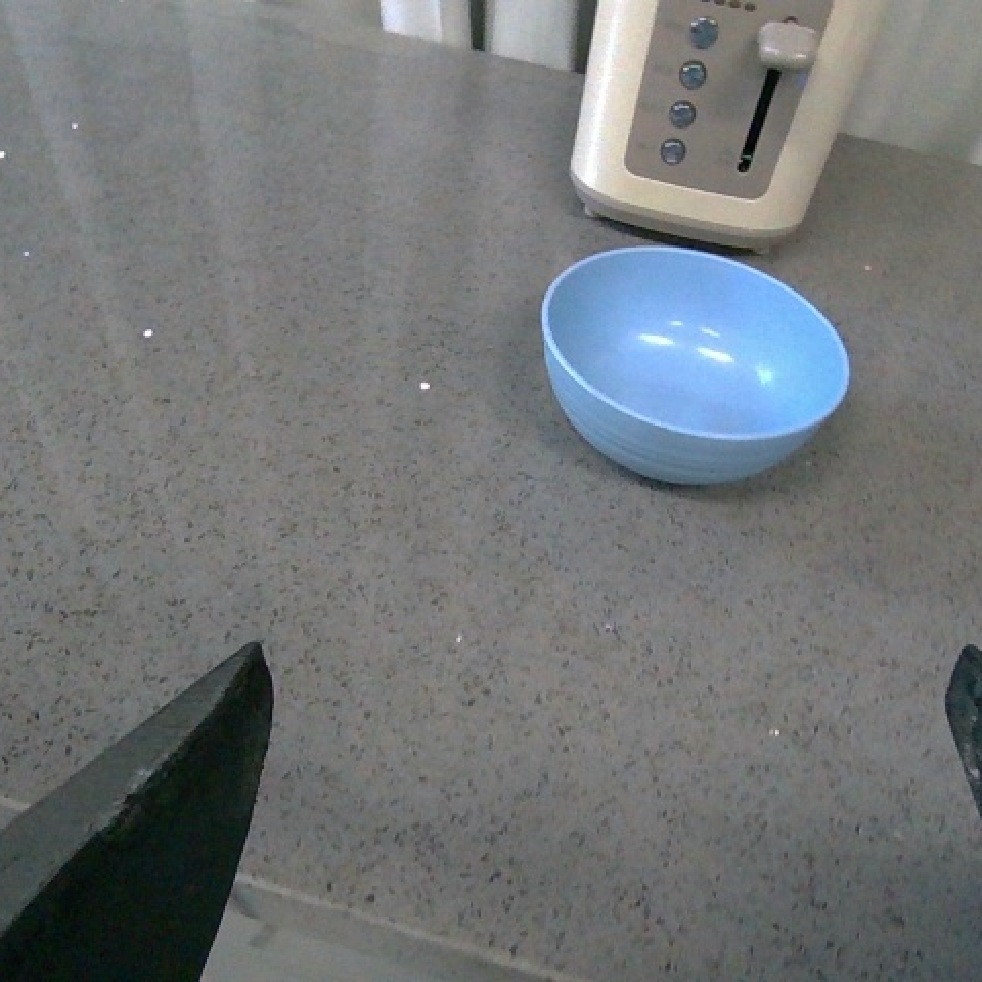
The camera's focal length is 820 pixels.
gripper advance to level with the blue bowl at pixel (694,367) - 29.9 cm
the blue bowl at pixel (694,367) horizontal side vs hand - Right
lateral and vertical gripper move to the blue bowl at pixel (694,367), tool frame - Right: 7.3 cm, down: 7.2 cm
